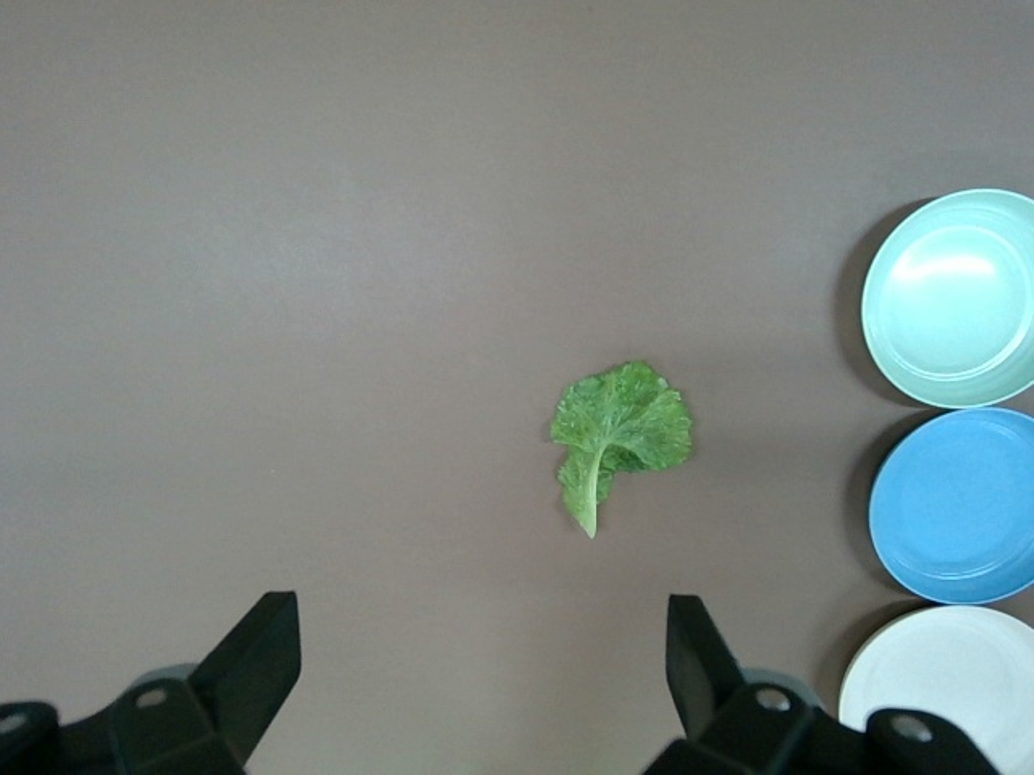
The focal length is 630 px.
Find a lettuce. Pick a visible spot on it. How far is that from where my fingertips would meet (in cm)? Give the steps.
Where the fingertips would meet: at (482, 631), depth ≈ 16.4 cm
Lettuce: at (622, 433), depth ≈ 60.0 cm
Forward = object depth - fingertip depth = 60.0 - 16.4 = 43.6 cm
Right of the fingertips ≈ 10.7 cm
Down from the fingertips ≈ -2.5 cm
Total distance = sqrt(forward^2 + right^2 + down^2) = sqrt(43.6^2 + 10.7^2 + (-2.5)^2) = 45.0 cm
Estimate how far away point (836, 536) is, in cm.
63.2
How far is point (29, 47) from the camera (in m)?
0.574
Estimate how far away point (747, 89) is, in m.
0.566
